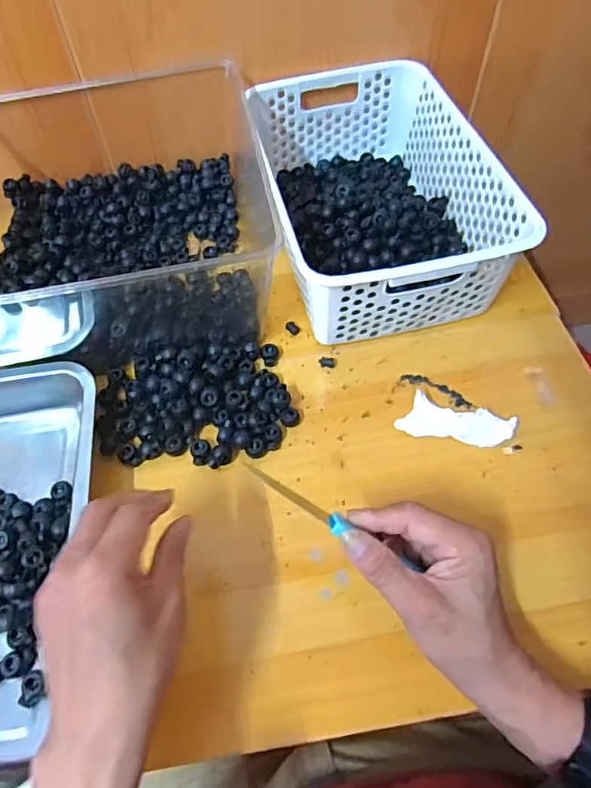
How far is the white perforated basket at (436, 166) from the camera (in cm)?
56.9
